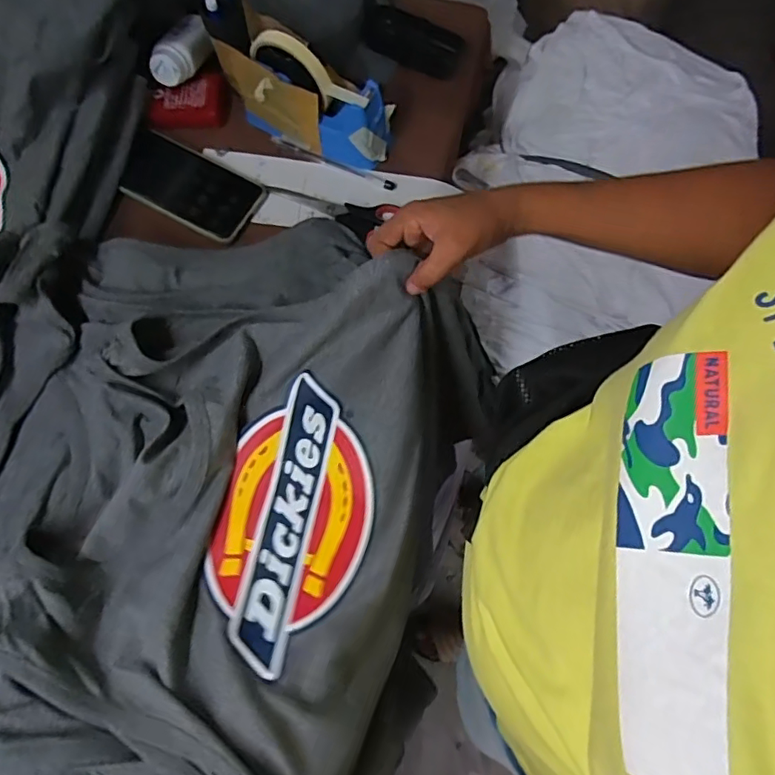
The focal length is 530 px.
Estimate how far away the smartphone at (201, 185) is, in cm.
55.6
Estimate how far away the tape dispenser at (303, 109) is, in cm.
53.1
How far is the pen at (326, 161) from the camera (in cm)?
56.1
